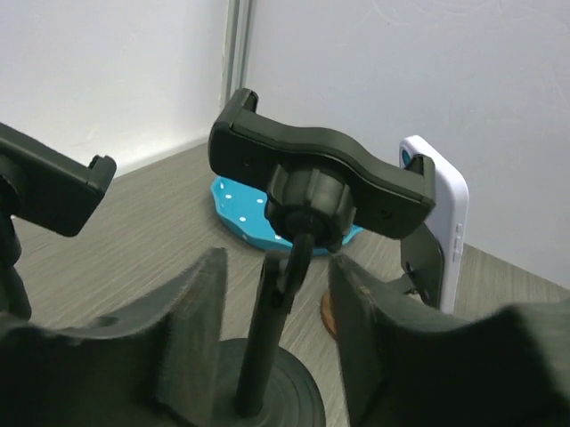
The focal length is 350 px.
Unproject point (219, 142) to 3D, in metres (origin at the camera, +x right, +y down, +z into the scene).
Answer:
(-0.021, -0.023, 0.112)

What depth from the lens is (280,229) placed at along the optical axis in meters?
0.11

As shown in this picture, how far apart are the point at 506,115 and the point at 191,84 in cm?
43.9

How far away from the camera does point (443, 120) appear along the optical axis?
1.513ft

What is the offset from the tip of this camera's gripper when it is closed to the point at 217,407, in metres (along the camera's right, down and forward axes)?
(-0.040, 0.105, 0.072)

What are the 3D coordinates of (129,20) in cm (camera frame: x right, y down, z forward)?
(-18.5, -23.1, 40.9)

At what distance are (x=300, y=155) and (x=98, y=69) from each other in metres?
0.40

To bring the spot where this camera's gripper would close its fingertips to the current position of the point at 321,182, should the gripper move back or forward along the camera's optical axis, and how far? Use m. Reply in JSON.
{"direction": "back", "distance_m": 0.046}

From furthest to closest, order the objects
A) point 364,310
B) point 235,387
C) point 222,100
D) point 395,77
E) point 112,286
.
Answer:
point 222,100 > point 395,77 > point 112,286 > point 235,387 > point 364,310

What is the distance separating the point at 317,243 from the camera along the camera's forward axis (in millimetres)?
110

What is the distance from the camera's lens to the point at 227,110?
112mm

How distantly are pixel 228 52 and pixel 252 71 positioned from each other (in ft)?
0.16

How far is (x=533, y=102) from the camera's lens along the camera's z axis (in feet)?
1.32

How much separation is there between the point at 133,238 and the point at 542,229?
50.0 cm

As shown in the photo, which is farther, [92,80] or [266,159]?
[92,80]

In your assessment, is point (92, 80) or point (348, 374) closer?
point (348, 374)

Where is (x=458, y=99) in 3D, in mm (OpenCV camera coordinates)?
(220, -148, 442)

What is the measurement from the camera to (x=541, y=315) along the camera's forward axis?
0.04 meters

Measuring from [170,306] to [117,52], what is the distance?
430mm

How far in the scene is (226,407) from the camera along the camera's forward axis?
0.22 m

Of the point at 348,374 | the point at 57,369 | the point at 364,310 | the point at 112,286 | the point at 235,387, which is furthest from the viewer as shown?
the point at 112,286

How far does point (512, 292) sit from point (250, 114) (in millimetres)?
420

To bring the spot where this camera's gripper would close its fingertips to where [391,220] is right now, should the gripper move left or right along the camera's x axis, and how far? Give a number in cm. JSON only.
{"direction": "right", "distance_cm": 3.9}

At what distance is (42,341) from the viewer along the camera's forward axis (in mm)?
39

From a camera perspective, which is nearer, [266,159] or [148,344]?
[148,344]

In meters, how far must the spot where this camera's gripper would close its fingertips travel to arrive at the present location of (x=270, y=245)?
0.22

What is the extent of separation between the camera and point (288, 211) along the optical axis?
10.3 cm
